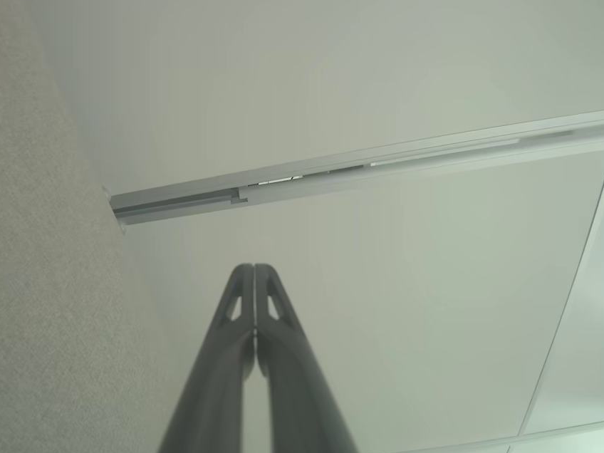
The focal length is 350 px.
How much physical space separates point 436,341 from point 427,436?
0.422 meters

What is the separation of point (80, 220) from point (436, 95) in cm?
60.5

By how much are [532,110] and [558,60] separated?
0.085 meters

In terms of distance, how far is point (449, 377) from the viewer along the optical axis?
1008mm

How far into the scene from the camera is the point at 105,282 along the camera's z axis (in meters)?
0.312

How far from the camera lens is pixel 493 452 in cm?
120.3

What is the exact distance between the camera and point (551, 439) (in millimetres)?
1204

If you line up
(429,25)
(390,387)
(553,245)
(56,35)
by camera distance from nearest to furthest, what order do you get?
(56,35)
(429,25)
(553,245)
(390,387)

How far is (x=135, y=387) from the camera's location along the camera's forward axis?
0.325m

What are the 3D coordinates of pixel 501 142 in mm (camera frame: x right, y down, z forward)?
(374, -158, 713)

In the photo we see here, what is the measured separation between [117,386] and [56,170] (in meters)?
0.196

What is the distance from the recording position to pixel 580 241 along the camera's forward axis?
0.853 metres

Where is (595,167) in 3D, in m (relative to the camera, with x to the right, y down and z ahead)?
(0.598, -0.121, 0.775)

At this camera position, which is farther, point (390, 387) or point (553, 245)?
point (390, 387)

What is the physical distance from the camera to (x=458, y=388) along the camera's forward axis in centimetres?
103.4

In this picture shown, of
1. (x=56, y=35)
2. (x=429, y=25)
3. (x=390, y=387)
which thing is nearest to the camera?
(x=56, y=35)

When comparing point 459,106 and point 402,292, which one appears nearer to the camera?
point 459,106

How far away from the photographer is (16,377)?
177 mm

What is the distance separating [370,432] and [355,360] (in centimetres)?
33.2

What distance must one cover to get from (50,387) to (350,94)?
594 mm

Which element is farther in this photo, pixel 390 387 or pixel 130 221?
pixel 390 387

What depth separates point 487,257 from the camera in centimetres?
83.9

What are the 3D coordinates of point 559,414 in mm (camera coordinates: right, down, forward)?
(817, 597, 1140)
